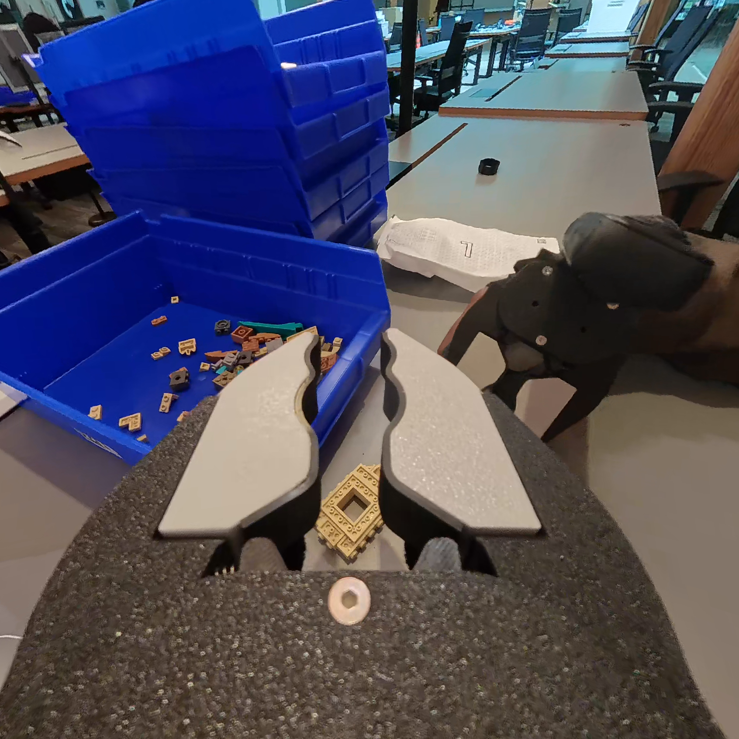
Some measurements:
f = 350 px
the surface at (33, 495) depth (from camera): 10 inches
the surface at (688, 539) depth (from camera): 9 inches
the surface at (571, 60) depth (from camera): 131 inches
